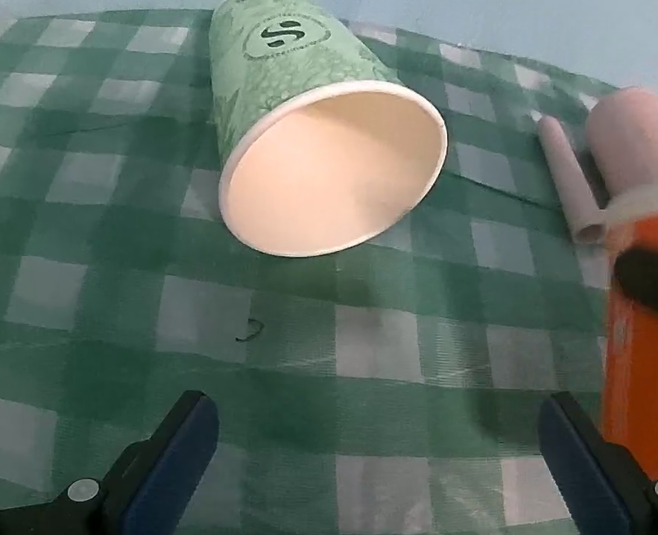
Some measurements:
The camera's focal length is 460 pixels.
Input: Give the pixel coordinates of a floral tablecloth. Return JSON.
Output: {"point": null}
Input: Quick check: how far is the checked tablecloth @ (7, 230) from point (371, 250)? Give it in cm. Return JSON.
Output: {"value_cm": 17.0}
